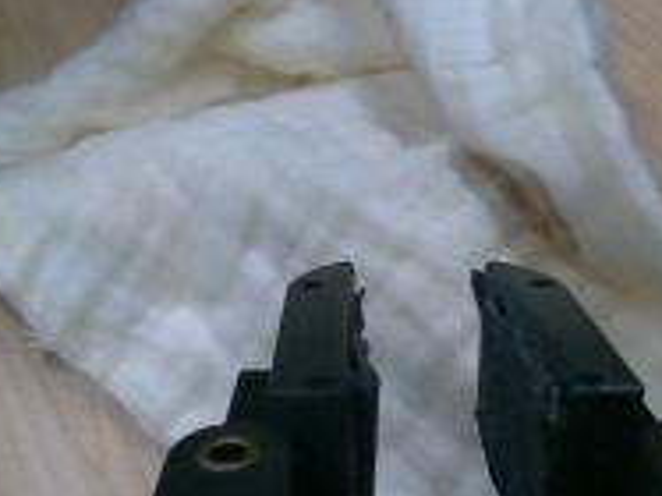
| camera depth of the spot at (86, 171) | 7 inches. |
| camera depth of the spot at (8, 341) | 7 inches. |
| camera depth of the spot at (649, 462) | 3 inches. |
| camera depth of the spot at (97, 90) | 8 inches. |
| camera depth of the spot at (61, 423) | 7 inches. |
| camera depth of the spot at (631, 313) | 6 inches. |
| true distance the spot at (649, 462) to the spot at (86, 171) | 6 inches. |
